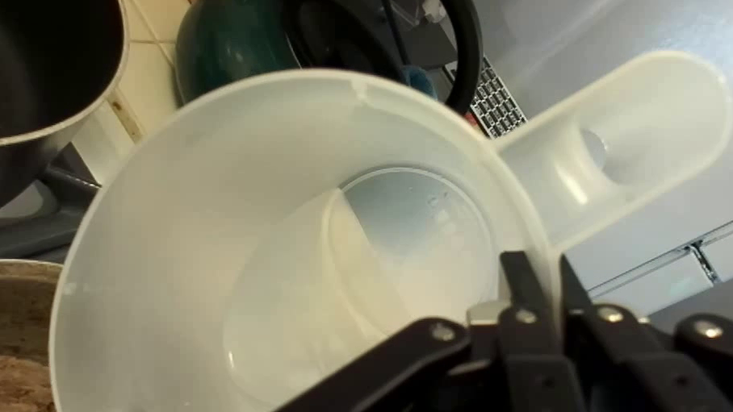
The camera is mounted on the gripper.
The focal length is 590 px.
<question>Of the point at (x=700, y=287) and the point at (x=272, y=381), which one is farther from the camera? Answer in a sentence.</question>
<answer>The point at (x=700, y=287) is deeper.</answer>
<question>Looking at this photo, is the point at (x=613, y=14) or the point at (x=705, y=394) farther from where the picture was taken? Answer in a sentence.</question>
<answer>The point at (x=613, y=14) is the farther one.</answer>
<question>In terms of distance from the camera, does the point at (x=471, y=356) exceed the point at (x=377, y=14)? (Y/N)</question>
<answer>N.</answer>
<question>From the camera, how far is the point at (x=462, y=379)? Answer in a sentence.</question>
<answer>The camera is 0.117 m from the point at (x=462, y=379).</answer>
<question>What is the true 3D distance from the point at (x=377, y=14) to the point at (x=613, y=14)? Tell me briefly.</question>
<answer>Roughly 0.429 m.</answer>
